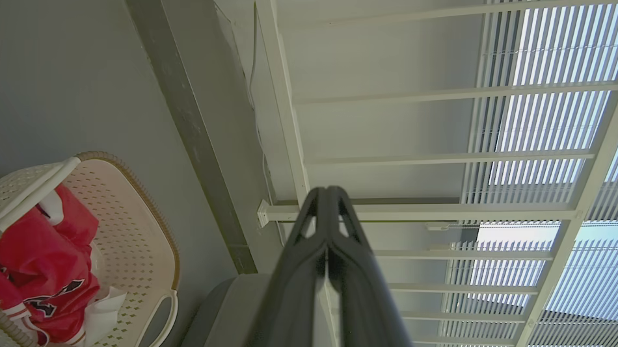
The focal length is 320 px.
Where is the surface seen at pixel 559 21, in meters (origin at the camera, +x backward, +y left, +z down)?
(-0.761, -0.628, -0.385)

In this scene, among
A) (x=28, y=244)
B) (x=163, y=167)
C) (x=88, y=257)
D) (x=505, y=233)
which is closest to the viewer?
(x=28, y=244)

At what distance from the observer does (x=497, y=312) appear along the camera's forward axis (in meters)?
1.258

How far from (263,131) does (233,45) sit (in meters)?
0.318

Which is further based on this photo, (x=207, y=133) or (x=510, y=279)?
(x=510, y=279)

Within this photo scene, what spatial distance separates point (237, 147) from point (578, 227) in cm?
108.0

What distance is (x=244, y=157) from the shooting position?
1.010 meters

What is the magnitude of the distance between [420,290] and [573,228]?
0.567 metres

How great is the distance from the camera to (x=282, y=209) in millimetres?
1120

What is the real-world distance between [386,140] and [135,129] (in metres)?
0.818

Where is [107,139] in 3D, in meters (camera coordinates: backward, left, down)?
(-0.581, 0.371, -0.063)

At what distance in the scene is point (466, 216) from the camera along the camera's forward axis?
0.997m

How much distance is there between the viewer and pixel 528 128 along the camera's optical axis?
881 millimetres

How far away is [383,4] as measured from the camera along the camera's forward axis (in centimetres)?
89.4

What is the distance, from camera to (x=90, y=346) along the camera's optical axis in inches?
17.85

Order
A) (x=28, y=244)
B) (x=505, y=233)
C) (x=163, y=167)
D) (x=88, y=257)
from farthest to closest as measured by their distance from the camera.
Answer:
1. (x=505, y=233)
2. (x=163, y=167)
3. (x=88, y=257)
4. (x=28, y=244)

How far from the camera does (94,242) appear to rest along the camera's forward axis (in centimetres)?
53.9

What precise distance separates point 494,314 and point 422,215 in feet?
2.024

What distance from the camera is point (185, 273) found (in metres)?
0.799

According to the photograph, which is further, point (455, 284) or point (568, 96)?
point (455, 284)

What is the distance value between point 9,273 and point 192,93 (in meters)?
0.499

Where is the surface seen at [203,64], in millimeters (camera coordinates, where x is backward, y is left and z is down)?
(-787, 259, -272)

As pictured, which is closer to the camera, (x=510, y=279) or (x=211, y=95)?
(x=211, y=95)
